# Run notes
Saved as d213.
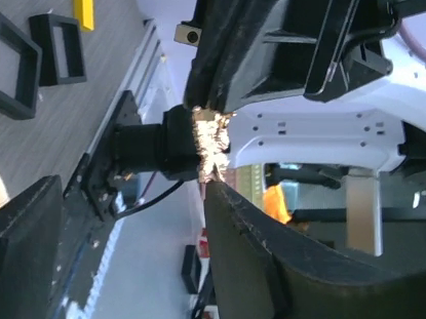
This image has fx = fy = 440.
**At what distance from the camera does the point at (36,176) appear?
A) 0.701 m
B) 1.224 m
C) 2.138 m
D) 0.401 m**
D

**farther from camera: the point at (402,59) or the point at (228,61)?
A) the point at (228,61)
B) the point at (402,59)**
B

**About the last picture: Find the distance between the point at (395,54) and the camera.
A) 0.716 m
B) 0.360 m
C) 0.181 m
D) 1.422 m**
B

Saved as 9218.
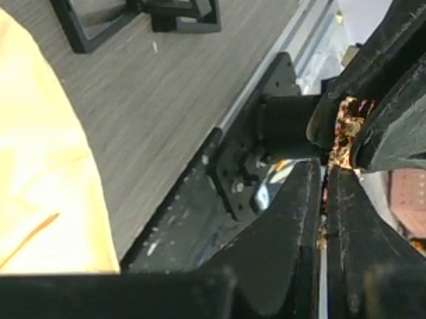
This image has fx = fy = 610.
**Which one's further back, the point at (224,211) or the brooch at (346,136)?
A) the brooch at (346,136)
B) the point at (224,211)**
B

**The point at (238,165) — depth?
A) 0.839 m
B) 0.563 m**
B

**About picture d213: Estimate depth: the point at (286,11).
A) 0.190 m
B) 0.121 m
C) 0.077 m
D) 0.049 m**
A

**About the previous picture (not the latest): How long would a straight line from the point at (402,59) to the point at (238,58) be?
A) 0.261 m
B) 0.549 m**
A

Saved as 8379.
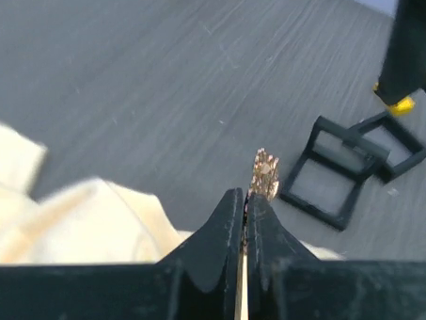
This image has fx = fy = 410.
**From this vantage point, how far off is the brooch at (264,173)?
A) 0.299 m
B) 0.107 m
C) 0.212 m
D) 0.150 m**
D

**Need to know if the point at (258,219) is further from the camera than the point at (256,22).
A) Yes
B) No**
B

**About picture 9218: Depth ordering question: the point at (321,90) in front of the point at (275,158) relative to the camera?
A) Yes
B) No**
B

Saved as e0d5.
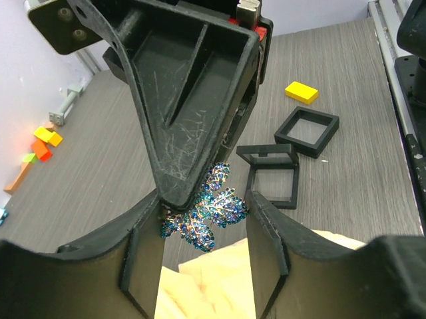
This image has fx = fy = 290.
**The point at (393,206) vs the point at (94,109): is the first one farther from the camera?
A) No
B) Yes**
A

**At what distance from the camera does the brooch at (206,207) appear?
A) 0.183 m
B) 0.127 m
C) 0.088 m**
B

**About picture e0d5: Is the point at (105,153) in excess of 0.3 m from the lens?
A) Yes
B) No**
A

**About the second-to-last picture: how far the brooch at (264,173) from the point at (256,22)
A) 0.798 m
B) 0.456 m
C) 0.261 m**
B

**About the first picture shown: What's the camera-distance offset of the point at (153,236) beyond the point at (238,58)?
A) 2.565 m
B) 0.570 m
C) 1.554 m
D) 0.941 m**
B

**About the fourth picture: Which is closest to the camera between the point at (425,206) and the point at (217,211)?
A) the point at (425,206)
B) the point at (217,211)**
B

